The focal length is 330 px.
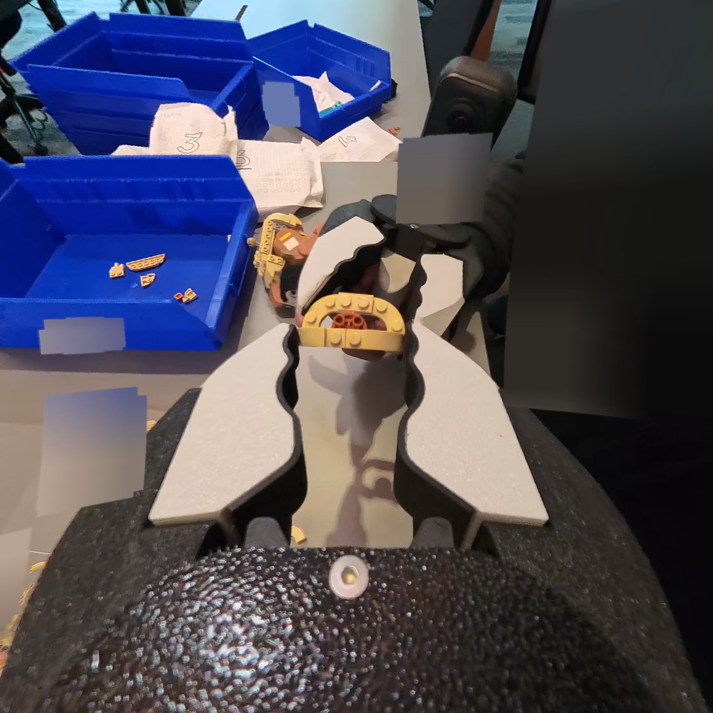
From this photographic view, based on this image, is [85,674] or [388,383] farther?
[388,383]

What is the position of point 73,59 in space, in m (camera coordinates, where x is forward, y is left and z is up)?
(0.547, 0.480, 0.503)

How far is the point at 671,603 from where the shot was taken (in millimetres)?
205

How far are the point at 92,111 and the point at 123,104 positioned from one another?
0.066 m

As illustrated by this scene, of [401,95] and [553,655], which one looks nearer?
[553,655]

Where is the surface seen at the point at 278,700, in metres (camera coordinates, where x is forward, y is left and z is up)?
(0.038, 0.009, -0.040)

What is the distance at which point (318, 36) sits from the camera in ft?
2.512

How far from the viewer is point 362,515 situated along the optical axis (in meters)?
0.279

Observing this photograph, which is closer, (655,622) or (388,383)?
(655,622)

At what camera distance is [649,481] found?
21.5 centimetres

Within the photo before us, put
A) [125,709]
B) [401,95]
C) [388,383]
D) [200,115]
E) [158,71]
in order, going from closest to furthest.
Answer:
[125,709], [388,383], [200,115], [158,71], [401,95]

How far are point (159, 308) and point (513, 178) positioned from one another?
34.6 cm

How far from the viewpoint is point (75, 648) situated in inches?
1.76

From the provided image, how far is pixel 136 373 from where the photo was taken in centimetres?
34.9

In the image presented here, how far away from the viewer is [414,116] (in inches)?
28.83

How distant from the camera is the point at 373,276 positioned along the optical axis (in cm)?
22.8

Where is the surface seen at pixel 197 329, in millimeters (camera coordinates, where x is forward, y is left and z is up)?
(312, 153, 26)

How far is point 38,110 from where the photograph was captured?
2.168 metres

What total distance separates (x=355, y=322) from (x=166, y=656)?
11.5cm

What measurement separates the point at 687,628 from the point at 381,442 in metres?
0.222

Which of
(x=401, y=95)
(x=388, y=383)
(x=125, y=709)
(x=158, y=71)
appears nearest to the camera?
(x=125, y=709)

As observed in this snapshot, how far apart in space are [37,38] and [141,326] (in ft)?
14.934
